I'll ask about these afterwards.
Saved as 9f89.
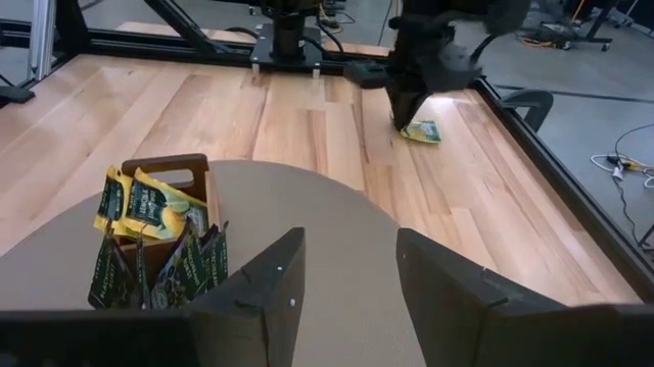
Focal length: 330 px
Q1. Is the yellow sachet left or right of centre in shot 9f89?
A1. left

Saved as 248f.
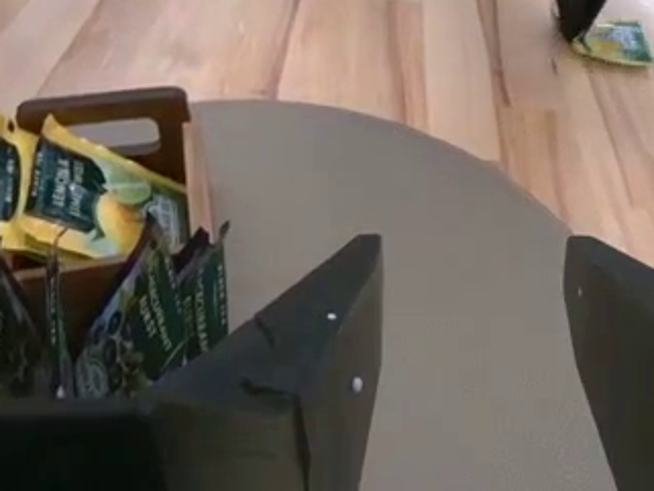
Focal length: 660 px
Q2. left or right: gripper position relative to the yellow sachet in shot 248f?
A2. right

